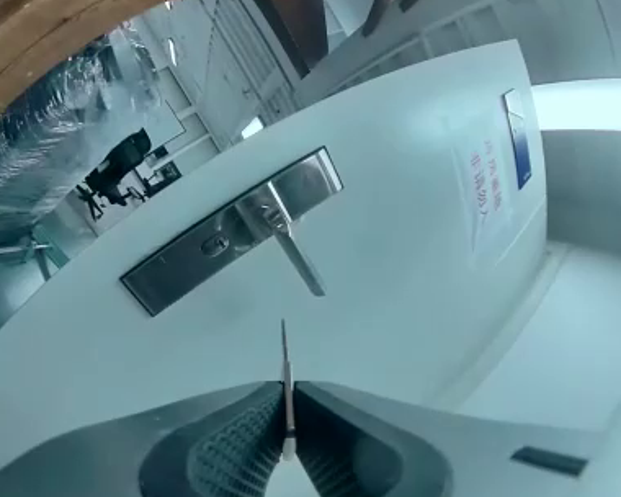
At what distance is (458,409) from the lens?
0.64 metres

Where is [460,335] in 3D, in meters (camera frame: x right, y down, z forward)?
(0.446, 0.253, 0.658)

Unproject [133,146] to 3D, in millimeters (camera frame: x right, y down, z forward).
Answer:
(-1925, -1157, 2215)

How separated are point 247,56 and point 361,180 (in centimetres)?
322.1

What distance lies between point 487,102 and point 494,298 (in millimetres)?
580

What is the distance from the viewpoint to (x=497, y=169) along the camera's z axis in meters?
0.57

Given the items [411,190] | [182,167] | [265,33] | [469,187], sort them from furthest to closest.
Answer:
[182,167], [265,33], [469,187], [411,190]

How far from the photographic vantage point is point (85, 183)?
2.21 meters

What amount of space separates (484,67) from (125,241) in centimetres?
84.8

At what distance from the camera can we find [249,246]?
34.0cm

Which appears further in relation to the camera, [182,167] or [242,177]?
[182,167]

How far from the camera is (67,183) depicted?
78.5cm

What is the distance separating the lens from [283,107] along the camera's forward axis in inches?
109.98

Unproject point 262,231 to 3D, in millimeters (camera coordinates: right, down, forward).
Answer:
(-68, -25, 343)

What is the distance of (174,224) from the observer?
0.959 feet

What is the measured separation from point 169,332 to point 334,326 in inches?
11.09

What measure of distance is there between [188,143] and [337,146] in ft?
16.73

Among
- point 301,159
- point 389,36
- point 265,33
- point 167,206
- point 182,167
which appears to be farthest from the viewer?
point 182,167

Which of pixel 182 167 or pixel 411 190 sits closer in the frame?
pixel 411 190

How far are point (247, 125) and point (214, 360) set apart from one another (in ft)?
14.04

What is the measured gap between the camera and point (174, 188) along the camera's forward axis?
283 millimetres

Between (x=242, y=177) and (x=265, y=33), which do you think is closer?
(x=242, y=177)

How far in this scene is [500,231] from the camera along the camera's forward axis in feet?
2.08
